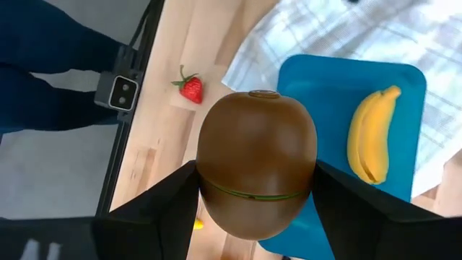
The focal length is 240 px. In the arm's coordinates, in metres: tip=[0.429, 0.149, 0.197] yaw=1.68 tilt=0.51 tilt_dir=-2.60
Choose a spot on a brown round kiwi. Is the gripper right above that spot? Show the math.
Brown round kiwi: at (257, 173)
Where the gripper would land: (258, 170)
Error right in the image ≈ 0.003 m
Error up in the image ≈ 0.001 m
Image right, in the arm's axes = (cos(yaw), sin(yaw)) = (cos(1.68), sin(1.68)) = (-0.109, 0.994)
Image up, in the arm's axes = (-sin(yaw), cos(yaw)) = (-0.994, -0.109)
Move = error right × image right + error up × image up = 0.003 × (-0.109, 0.994) + 0.001 × (-0.994, -0.109) = (-0.001, 0.003) m
New position = tip + move = (0.429, 0.149) + (-0.001, 0.003) = (0.428, 0.152) m
Length of the move = √((-0.001)² + 0.003²) = 0.003 m
Lined up (within 0.02 m)? 0.003 < 0.02, so yes
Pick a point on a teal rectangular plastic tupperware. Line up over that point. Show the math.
Teal rectangular plastic tupperware: at (328, 108)
Where the gripper would land: (258, 170)
Error right in the image ≈ 0.059 m
Error up in the image ≈ 0.063 m
Image right, in the arm's axes = (cos(yaw), sin(yaw)) = (cos(1.68), sin(1.68)) = (-0.109, 0.994)
Image up, in the arm's axes = (-sin(yaw), cos(yaw)) = (-0.994, -0.109)
Move = error right × image right + error up × image up = 0.059 × (-0.109, 0.994) + 0.063 × (-0.994, -0.109) = (-0.069, 0.052) m
New position = tip + move = (0.429, 0.149) + (-0.069, 0.052) = (0.360, 0.201) m
Length of the move = √((-0.069)² + 0.052²) = 0.086 m
Lined up already (within 0.02 m)? 0.086 ≥ 0.02, so no
